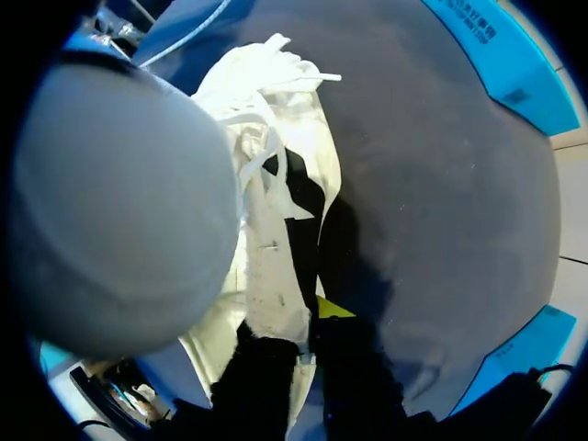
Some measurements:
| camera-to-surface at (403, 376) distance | 16.4 cm |
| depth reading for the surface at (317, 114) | 14.6 cm |
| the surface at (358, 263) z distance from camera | 15.8 cm |
